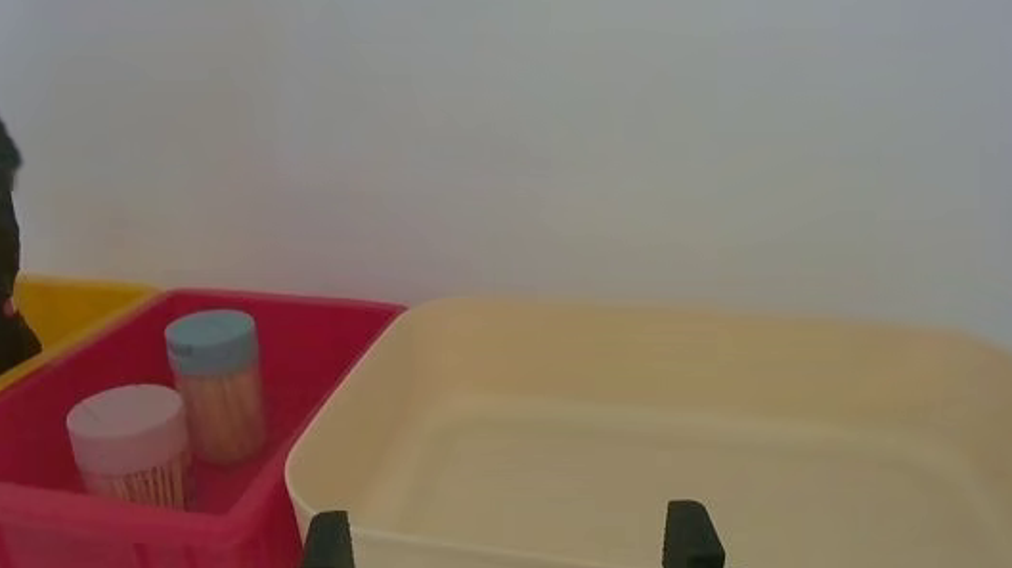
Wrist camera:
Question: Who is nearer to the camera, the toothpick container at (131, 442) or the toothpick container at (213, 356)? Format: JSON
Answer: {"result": "toothpick container at (131, 442)"}

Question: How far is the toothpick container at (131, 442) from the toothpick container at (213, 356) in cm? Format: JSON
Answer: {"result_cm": 9.0}

